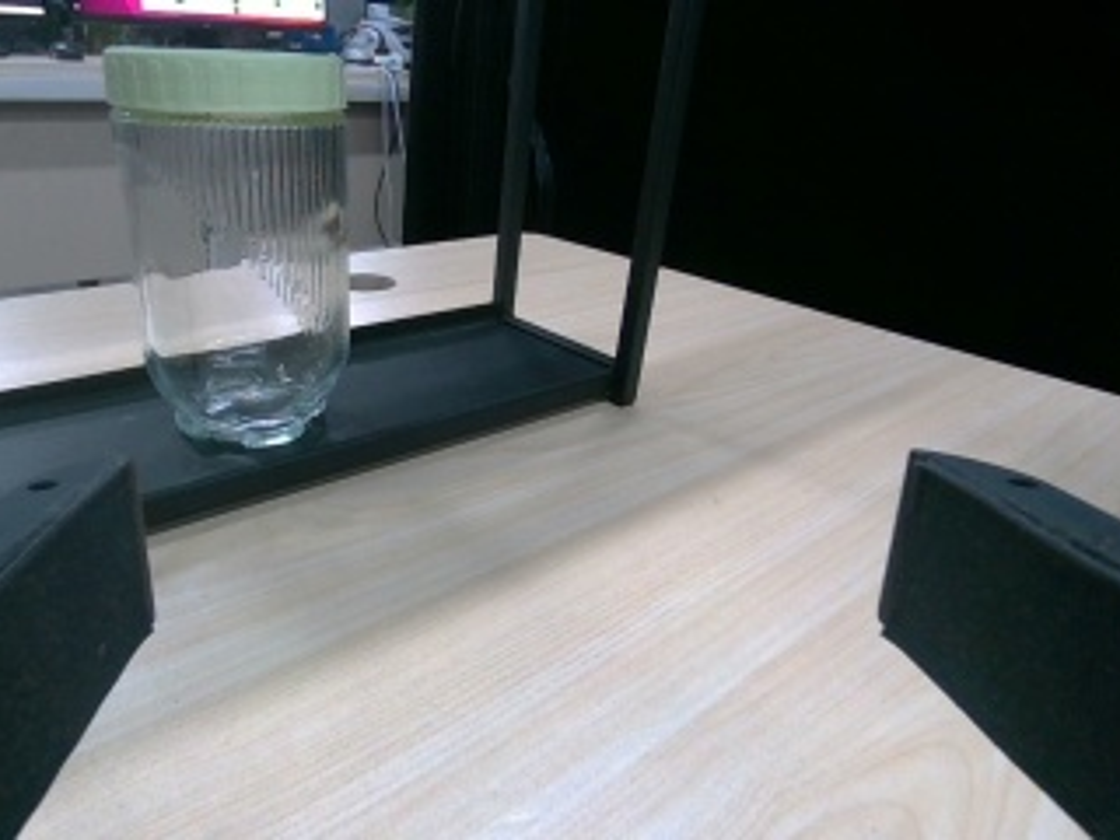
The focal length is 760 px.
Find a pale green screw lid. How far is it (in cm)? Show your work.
Pixel: (246, 82)
Edge pixels: (105, 79), (340, 86)
Size in pixels = √((340 − 105)² + (86 − 79)²) = 235 px
Physical size ≈ 7.2 cm
Depth = focal length × physical size ÷ size in pixels = 760 × 7.2 ÷ 235 = 23.3 cm
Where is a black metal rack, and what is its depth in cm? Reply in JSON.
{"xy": [453, 376], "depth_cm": 37.4}
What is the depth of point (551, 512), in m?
0.29
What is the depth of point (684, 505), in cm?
30.1
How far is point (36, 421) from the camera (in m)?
0.31
